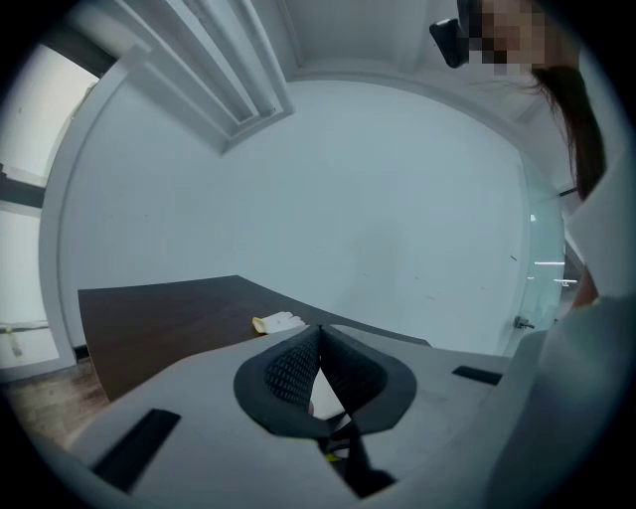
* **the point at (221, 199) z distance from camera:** 1.02 m
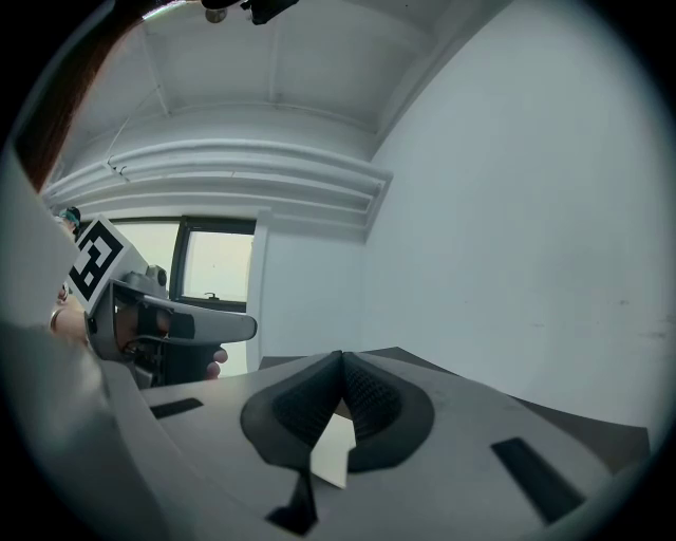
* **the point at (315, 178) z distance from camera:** 1.30 m
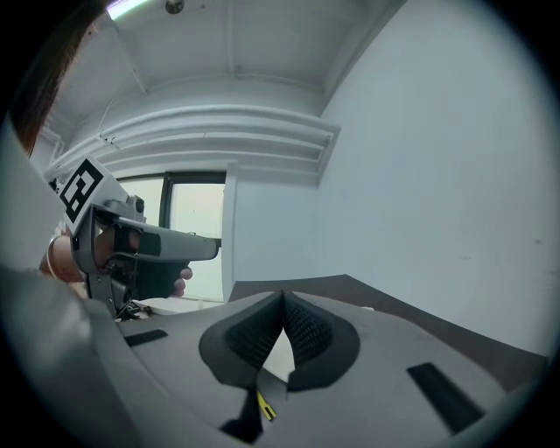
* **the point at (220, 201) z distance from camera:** 1.73 m
